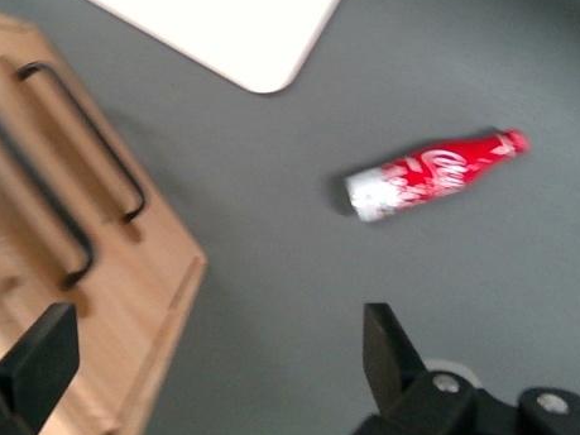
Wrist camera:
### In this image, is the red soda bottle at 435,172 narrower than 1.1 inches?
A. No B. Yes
A. No

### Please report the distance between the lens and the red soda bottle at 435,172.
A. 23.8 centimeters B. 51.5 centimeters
B. 51.5 centimeters

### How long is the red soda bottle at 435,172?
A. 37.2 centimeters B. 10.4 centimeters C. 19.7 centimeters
C. 19.7 centimeters

